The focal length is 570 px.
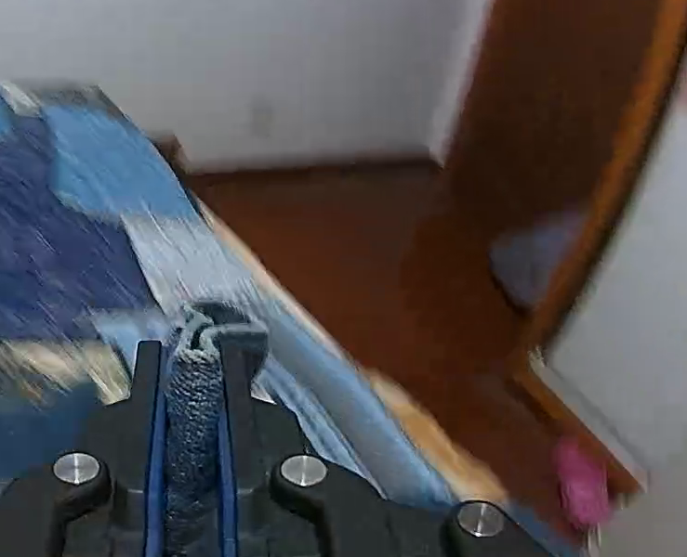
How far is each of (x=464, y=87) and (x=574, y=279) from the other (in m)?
1.164

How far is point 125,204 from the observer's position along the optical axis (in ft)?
1.996

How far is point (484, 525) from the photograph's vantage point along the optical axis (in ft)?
0.252

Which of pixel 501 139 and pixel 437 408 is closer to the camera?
pixel 437 408

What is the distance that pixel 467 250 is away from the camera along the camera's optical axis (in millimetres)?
1951

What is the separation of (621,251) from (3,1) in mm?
1523

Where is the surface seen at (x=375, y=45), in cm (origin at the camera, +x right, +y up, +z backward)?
(13.6, 78.4, -185.0)

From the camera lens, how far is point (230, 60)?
60.67 inches

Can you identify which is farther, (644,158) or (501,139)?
(501,139)

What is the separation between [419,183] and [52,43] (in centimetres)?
150.9

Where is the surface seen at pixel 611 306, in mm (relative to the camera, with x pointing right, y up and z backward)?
(625, -78, -1218)

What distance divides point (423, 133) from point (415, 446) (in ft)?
6.616

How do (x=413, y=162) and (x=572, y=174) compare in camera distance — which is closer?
(x=572, y=174)

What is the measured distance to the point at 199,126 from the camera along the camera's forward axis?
1624 mm

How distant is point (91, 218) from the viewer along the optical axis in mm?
552

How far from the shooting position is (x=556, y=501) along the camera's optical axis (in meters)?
1.153

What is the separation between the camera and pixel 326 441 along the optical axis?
417 mm

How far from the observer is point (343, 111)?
6.400ft

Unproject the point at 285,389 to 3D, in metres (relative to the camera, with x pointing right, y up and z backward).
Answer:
(-0.044, -0.090, -0.457)

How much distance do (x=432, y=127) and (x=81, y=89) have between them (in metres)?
1.800

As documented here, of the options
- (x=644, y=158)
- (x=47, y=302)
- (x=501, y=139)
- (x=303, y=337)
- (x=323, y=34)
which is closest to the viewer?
(x=47, y=302)

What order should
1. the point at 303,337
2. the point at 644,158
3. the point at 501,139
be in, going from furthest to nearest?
the point at 501,139
the point at 644,158
the point at 303,337

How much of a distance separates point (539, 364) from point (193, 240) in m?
1.037
